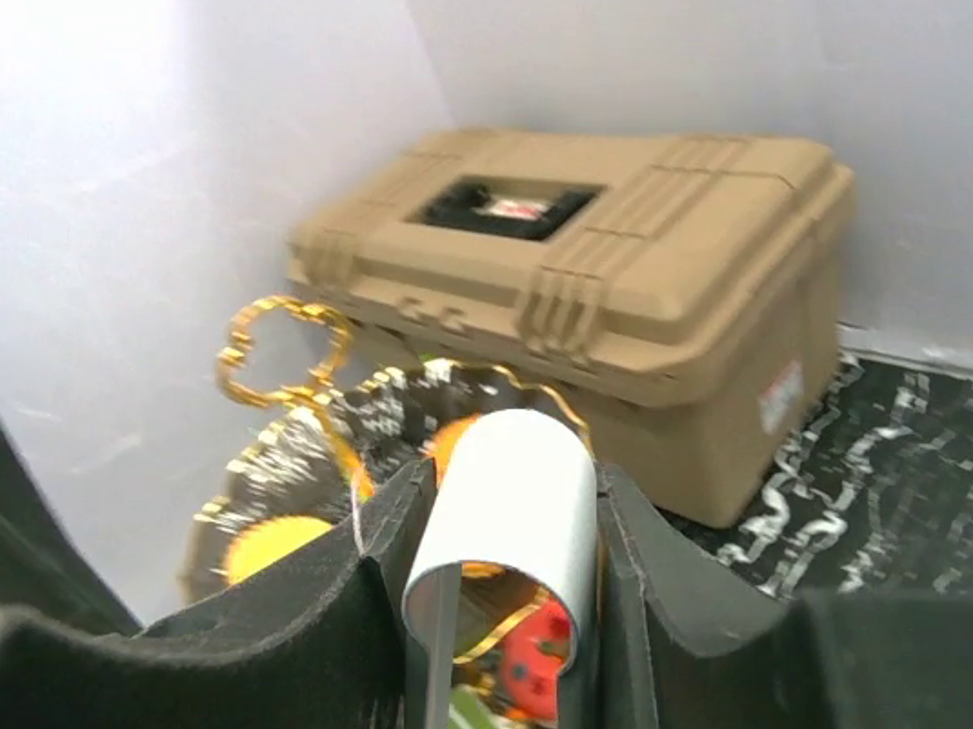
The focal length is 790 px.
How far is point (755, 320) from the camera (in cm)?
48.7
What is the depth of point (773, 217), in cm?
50.3
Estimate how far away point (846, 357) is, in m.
0.685
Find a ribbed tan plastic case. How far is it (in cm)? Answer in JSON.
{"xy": [610, 262], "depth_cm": 49.0}
